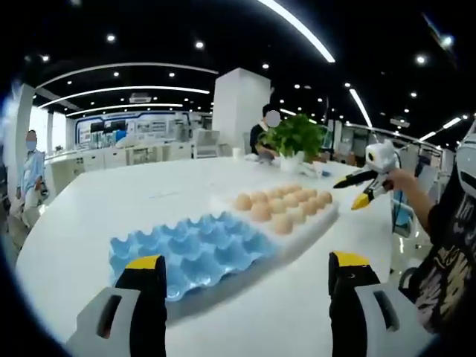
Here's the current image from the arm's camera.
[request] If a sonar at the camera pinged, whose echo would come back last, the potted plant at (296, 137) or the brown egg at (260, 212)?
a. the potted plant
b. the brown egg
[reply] a. the potted plant
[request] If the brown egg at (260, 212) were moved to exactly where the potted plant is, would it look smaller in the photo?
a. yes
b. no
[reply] a. yes
